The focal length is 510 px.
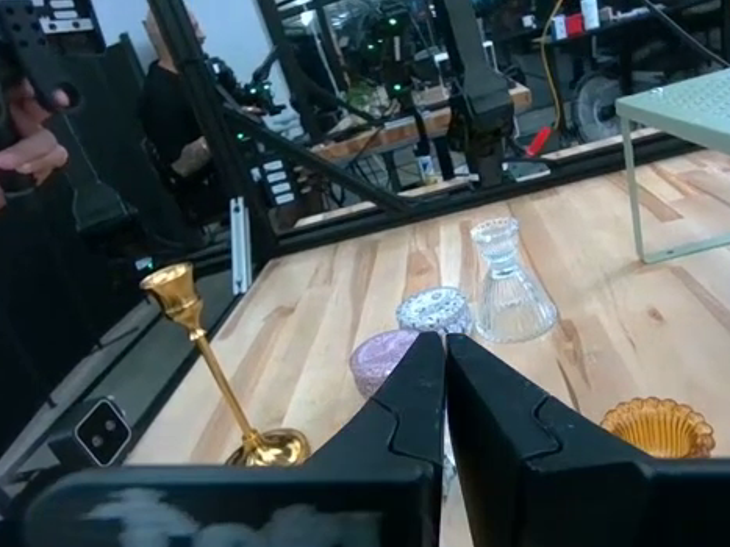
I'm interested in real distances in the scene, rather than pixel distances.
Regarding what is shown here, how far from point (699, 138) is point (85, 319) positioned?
342.8 centimetres

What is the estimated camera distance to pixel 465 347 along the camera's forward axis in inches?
3.79

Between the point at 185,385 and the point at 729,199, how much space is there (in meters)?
0.598

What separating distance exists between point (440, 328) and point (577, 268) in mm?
174

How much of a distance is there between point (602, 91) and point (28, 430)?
150.21 inches

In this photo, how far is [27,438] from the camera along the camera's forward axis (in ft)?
8.081

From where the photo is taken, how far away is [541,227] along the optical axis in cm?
59.6

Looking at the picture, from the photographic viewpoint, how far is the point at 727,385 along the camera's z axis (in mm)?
297

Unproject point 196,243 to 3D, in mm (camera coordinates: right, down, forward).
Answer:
(-284, -52, 887)

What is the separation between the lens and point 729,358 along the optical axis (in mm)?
314

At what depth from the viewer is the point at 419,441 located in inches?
2.47

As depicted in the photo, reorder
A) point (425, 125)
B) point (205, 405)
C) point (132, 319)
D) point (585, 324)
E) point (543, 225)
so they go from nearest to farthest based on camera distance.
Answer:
point (585, 324) < point (205, 405) < point (543, 225) < point (425, 125) < point (132, 319)

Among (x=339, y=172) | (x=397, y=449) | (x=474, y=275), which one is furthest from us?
(x=339, y=172)

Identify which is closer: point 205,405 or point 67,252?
point 205,405

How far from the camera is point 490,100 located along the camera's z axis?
659 mm

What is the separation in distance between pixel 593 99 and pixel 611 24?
0.786 m

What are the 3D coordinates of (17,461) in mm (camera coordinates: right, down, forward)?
(-1502, 820, 2318)

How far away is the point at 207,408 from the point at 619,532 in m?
0.474

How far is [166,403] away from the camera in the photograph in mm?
506

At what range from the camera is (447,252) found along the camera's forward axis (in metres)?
0.622

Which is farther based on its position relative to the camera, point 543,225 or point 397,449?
point 543,225

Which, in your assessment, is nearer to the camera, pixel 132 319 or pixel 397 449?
pixel 397 449

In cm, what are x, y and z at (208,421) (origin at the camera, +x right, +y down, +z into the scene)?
(-13.5, 12.8, 45.3)
